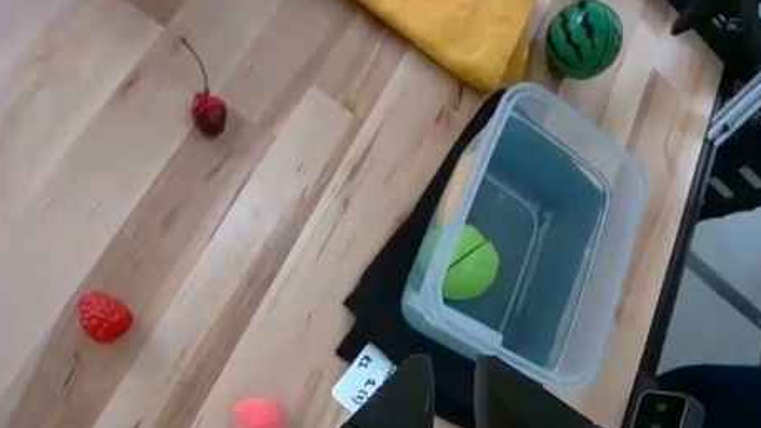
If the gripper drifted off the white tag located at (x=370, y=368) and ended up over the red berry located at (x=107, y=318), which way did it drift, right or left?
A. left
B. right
A
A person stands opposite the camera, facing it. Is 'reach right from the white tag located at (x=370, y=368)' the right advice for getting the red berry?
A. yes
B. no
A
